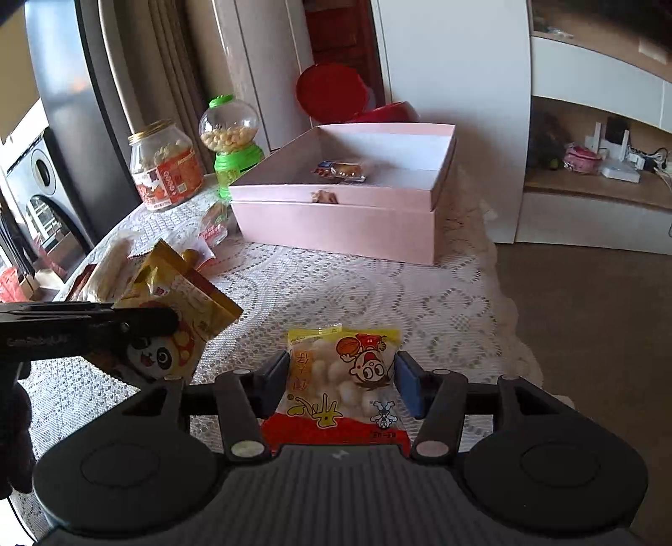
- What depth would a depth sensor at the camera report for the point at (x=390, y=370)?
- The depth of the point at (x=390, y=370) is 5.2 inches.
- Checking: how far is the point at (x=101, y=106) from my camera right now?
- The camera is separated from the point at (x=101, y=106) by 20.3 inches.
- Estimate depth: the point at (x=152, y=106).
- The range from the camera to the point at (x=152, y=106) is 22.7 inches.
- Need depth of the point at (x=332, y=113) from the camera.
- The point at (x=332, y=113) lies at roughly 28.8 inches from the camera.
